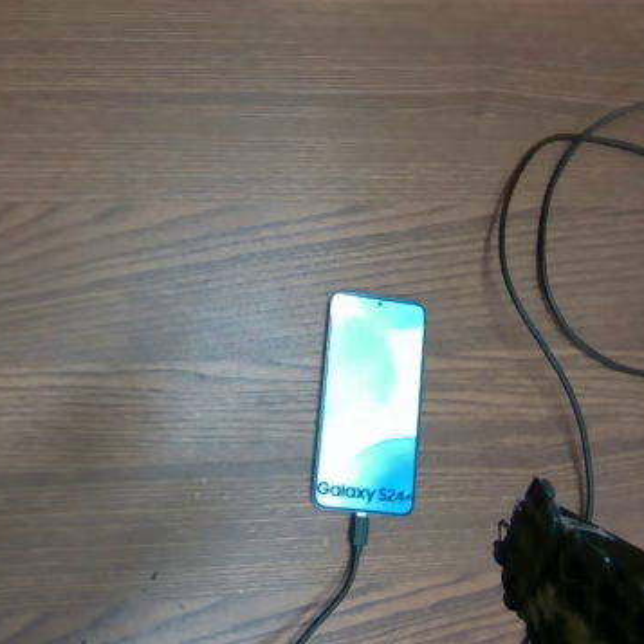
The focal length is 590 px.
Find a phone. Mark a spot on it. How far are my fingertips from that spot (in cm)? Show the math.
Where the fingertips would meet: pixel (235, 527), depth ~ 9.5 cm
Phone: pixel (374, 349), depth ~ 44.0 cm
Forward = object depth - fingertip depth = 44.0 - 9.5 = 34.5 cm
Right of the fingertips ~ 10.1 cm
Down from the fingertips ~ -1.2 cm
Straight-line distance = sqrt(forward**2 + right**2 + down**2) = sqrt(34.5**2 + 10.1**2 + (-1.2)**2) = 36.0 cm
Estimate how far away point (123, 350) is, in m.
0.42
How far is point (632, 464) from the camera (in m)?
0.46
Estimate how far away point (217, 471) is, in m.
0.42
